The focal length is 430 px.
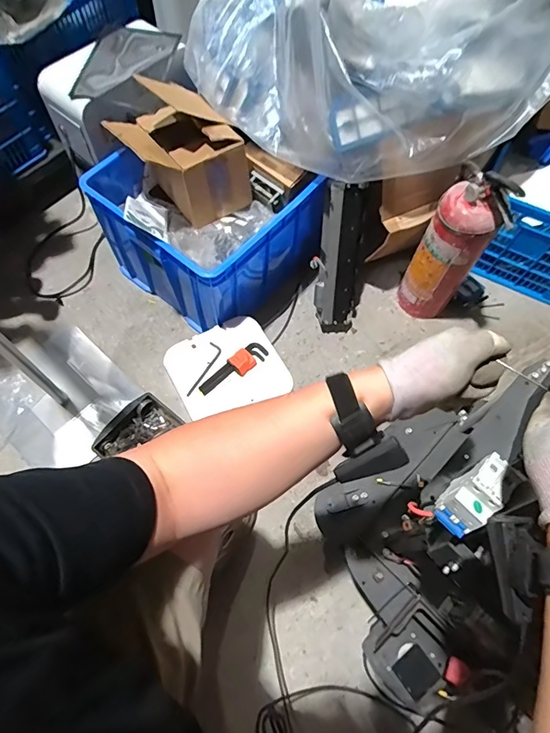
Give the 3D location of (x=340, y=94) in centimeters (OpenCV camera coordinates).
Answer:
(12.8, -53.4, 84.9)

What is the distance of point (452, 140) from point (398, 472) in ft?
2.235

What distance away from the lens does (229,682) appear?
2.687ft

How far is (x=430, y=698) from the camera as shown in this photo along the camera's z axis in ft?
2.430

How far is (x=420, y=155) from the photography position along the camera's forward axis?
2.936 feet

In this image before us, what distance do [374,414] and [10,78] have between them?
125.0 centimetres

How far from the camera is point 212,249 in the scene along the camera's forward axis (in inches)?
36.69

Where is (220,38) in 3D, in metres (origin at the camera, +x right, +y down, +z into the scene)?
(-0.120, -0.723, 0.951)

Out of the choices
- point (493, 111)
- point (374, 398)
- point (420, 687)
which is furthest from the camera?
point (493, 111)

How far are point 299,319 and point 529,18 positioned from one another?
776mm

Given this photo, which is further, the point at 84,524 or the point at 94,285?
the point at 94,285

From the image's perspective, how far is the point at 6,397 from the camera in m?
1.010

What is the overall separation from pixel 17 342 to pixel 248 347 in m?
0.606

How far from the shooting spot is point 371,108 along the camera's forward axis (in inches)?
34.29

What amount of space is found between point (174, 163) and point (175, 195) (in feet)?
0.501

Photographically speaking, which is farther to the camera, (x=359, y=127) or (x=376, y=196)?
(x=376, y=196)

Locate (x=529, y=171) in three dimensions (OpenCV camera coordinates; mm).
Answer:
(662, -507, 1127)

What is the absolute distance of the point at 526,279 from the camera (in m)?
1.185

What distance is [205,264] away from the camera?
92.1cm

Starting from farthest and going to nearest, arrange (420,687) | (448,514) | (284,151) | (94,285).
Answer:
(94,285), (284,151), (420,687), (448,514)

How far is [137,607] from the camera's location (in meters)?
0.398

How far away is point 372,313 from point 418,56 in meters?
0.569

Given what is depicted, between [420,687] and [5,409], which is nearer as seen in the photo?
[420,687]
